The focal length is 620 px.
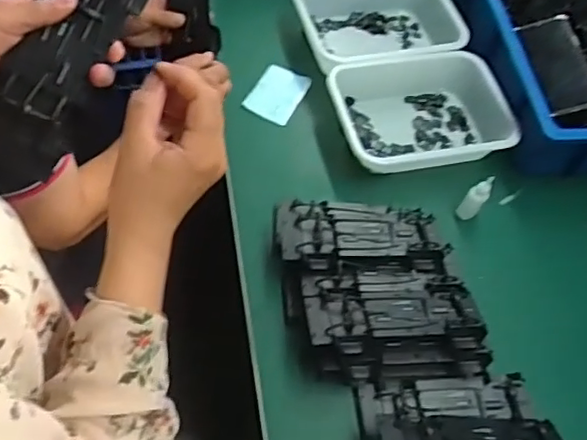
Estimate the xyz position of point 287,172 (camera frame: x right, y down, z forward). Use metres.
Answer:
(-0.009, -0.065, 0.847)

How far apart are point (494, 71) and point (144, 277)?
705 mm

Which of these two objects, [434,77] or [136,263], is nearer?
[136,263]

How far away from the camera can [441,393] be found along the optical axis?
71.1cm

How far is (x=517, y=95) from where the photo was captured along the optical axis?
0.878 m

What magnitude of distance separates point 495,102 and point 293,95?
29.2cm

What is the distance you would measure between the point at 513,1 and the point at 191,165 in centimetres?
71.1

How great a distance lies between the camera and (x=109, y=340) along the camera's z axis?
0.406 metres

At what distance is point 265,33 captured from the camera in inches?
39.19

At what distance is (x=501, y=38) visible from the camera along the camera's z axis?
0.930 meters

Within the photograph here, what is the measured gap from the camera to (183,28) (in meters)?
0.858

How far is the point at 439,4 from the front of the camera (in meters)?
1.003

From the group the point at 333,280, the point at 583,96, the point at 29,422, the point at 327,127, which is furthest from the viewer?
the point at 327,127

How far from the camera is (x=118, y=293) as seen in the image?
0.420 meters

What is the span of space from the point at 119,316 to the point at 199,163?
0.381ft

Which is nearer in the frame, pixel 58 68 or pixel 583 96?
pixel 58 68

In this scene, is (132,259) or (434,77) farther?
(434,77)

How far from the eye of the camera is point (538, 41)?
2.946 feet

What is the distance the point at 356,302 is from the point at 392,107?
36.4 centimetres

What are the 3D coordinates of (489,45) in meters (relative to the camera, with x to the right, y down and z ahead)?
(0.302, -0.270, 0.969)

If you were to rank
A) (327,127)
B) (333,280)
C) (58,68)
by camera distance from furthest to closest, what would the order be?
(327,127) → (333,280) → (58,68)

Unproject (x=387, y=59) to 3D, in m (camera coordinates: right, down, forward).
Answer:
(0.141, -0.241, 0.932)

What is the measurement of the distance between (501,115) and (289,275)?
15.49 inches
